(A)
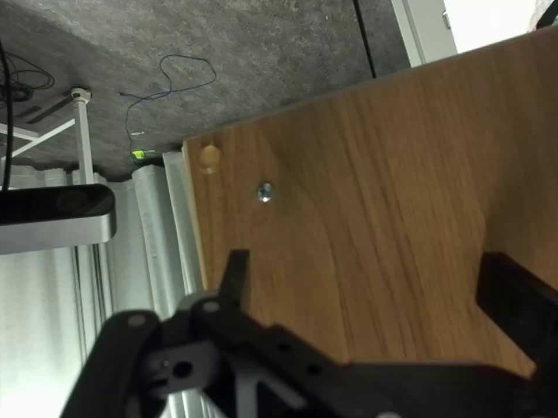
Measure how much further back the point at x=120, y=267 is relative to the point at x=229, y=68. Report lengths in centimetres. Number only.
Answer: 88
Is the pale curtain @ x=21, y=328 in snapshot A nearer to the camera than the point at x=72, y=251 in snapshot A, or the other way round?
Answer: pale curtain @ x=21, y=328 in snapshot A
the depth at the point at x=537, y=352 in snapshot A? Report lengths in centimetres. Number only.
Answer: 12
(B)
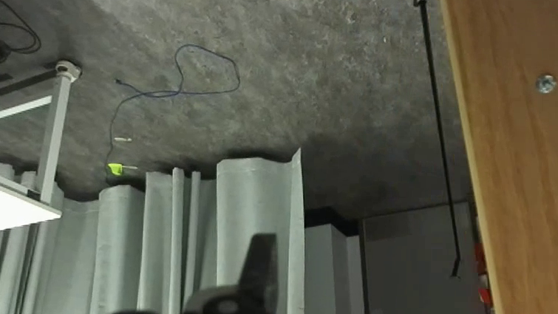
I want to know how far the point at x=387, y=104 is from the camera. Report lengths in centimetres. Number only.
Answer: 278
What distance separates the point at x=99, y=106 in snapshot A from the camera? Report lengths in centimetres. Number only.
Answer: 257
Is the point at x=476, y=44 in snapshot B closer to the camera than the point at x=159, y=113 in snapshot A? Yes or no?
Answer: Yes.
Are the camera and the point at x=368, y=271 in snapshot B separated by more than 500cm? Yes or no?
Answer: No.
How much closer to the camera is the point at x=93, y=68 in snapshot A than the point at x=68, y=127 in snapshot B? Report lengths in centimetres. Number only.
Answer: 74
